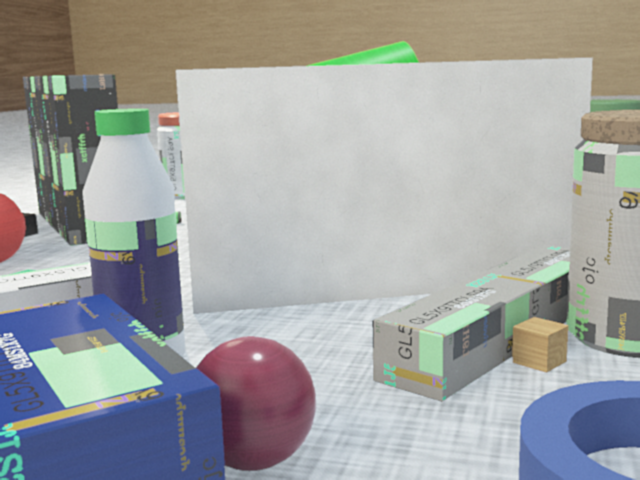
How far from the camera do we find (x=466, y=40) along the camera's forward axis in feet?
12.161

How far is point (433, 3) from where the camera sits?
3.713m

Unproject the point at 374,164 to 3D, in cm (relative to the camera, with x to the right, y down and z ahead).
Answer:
(3.9, -5.4, 54.1)

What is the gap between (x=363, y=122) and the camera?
1.750 ft

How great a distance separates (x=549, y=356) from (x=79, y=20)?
4.350m

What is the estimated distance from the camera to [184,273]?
0.651 m

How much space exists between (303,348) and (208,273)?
0.106m

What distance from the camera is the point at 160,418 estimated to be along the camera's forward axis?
0.842 ft

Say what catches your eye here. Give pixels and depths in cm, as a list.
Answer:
- ball (260, 400): 30.1 cm

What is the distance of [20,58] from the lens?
3.919m

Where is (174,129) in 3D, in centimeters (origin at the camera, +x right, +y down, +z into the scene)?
(-19.3, -14.7, 100.5)

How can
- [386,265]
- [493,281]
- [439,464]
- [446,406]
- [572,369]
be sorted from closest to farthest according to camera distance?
[439,464] < [446,406] < [572,369] < [493,281] < [386,265]

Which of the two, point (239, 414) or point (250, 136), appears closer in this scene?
point (239, 414)

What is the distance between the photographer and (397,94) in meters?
0.533

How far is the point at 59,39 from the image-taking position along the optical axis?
4220mm

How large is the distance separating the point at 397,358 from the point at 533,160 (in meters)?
0.235

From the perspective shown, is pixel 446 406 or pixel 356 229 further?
pixel 356 229

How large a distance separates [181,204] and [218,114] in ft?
1.612
